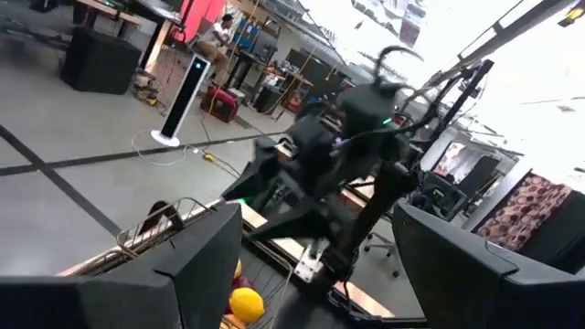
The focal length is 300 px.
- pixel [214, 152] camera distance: 345 cm.
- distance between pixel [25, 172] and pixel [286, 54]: 421 cm.
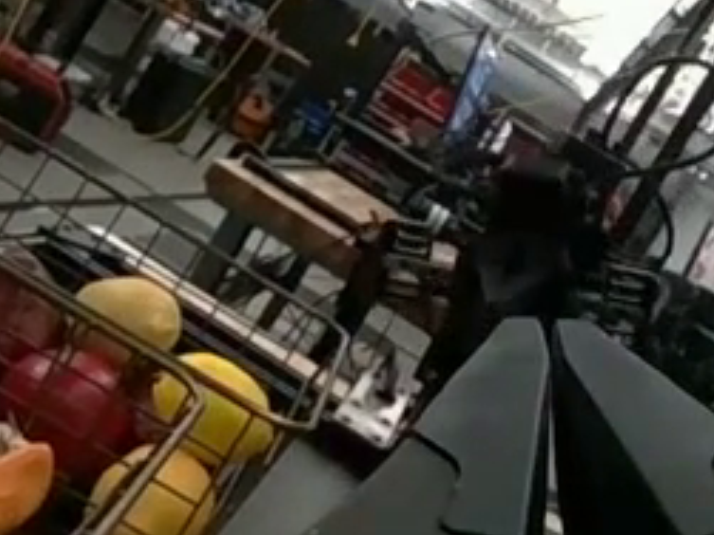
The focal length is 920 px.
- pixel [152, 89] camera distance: 542 cm.
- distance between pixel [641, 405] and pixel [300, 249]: 176 cm.
